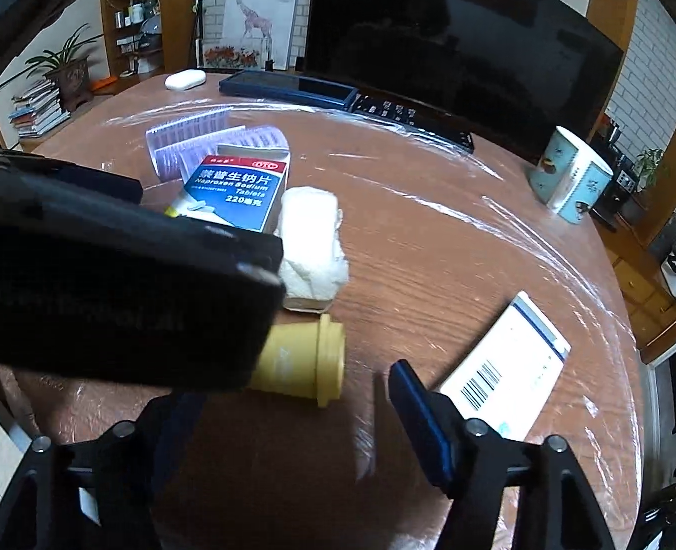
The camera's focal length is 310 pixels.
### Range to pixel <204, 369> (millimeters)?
about 46 mm

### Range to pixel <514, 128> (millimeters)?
about 1021 mm

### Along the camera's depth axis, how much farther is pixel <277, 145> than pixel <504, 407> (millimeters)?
about 71 mm

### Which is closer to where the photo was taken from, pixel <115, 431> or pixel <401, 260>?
pixel <115, 431>

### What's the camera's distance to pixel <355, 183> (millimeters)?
about 226 mm

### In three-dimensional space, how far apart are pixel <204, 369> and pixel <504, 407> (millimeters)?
about 132 mm

